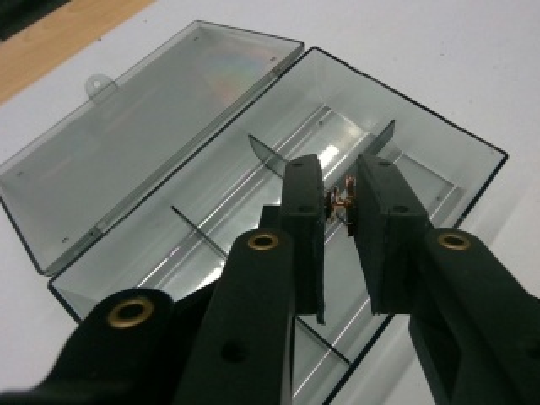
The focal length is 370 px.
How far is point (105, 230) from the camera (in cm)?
17.0
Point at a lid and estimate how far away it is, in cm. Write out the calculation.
Location: (139, 127)
Edges: (16, 229), (237, 28)
Apparent span = √((237 − 16)² + (229 − 28)²) = 299 px
Actual span ≈ 21.0 cm
Depth = focal length × actual span ÷ apparent span = 370 × 21.0 ÷ 299 = 26.0 cm
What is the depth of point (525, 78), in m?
0.253
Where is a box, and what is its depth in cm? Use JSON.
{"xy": [437, 137], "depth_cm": 19.8}
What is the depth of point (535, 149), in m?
0.228
